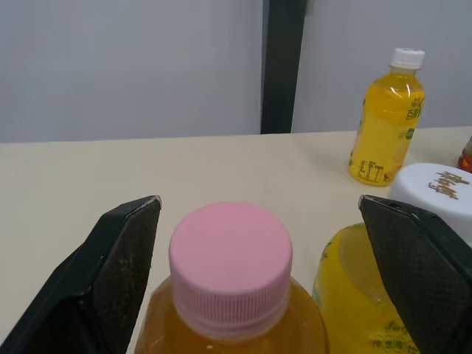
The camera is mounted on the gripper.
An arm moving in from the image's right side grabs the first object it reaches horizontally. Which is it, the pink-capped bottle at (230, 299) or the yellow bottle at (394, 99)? The yellow bottle.
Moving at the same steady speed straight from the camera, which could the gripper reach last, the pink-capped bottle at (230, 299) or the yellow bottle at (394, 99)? The yellow bottle.
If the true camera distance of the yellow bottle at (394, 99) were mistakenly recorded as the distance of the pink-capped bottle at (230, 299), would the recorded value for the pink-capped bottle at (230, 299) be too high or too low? Too high.
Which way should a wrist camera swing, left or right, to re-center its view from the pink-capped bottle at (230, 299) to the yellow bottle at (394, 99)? Right.
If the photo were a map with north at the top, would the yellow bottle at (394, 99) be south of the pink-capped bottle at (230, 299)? No.
